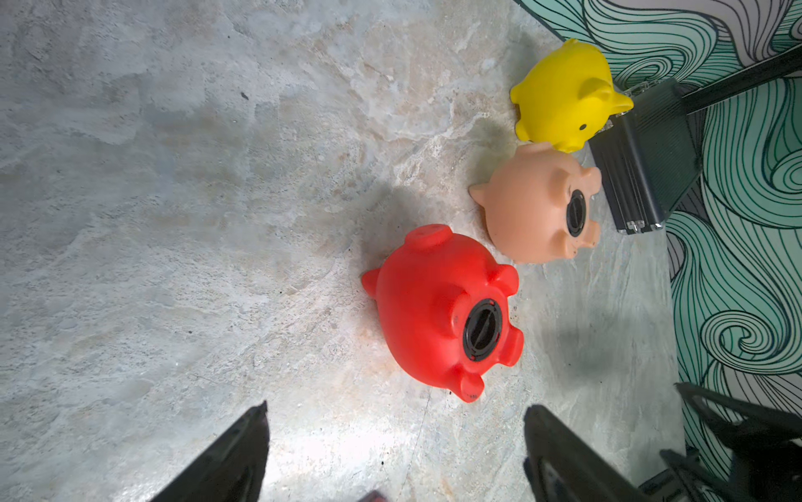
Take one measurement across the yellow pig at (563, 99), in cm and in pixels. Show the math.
Real span ≈ 10.9 cm
Edges: (536, 65), (592, 136)
Span in pixels = √((592 − 536)² + (136 − 65)²) = 90 px
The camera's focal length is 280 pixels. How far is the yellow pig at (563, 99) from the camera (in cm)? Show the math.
Distance = focal length × real span / span in pixels = 280 × 10.9 / 90 = 33.9 cm
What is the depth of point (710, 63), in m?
0.583
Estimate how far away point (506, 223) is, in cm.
29.6
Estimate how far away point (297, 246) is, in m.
0.234
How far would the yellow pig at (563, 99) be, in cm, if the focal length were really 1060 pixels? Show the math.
Distance = focal length × real span / span in pixels = 1060 × 10.9 / 90 = 128.4 cm
